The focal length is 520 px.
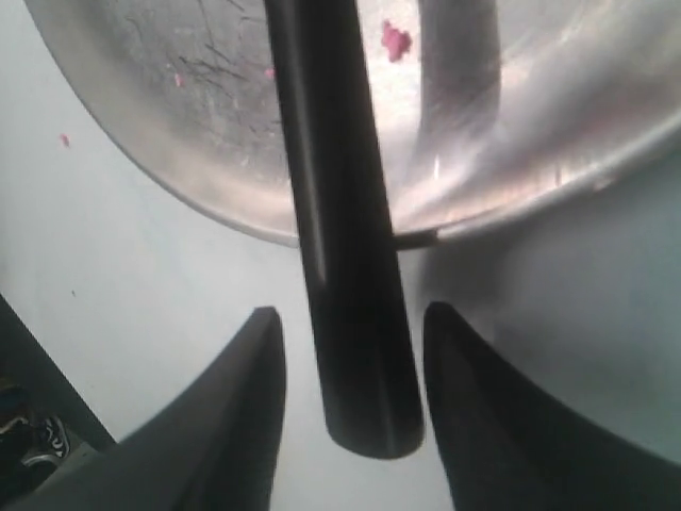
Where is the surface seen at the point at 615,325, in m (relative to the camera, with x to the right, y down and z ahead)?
(0.057, 0.019, 0.109)

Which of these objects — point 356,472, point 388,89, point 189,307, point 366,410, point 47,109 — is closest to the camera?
point 366,410

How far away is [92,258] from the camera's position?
25.5 cm

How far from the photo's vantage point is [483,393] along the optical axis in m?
0.08

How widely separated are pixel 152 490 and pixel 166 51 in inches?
5.65

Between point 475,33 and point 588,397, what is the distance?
0.08 metres

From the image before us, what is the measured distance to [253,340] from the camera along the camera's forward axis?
0.10 meters

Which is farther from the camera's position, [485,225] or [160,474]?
[485,225]

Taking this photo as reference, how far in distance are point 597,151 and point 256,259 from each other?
0.368 ft

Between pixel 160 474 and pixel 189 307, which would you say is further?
pixel 189 307

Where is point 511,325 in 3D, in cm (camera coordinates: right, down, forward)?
(4.0, 2.2, 12.3)

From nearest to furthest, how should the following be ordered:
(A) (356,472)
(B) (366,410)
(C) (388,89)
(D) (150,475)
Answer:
(D) (150,475) → (B) (366,410) → (C) (388,89) → (A) (356,472)

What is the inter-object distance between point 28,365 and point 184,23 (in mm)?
291

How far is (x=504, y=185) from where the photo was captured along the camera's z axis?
109 millimetres

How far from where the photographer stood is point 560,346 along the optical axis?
0.12 metres

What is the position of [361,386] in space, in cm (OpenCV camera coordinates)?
(0.4, 3.1, 10.5)

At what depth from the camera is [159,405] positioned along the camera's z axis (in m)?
0.24

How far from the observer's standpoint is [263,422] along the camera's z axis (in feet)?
0.31

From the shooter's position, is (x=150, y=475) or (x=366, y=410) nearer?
(x=150, y=475)

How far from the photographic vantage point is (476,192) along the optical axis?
0.11 metres

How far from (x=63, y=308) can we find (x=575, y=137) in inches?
11.06

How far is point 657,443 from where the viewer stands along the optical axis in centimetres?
10.8

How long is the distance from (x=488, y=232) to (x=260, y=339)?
57mm
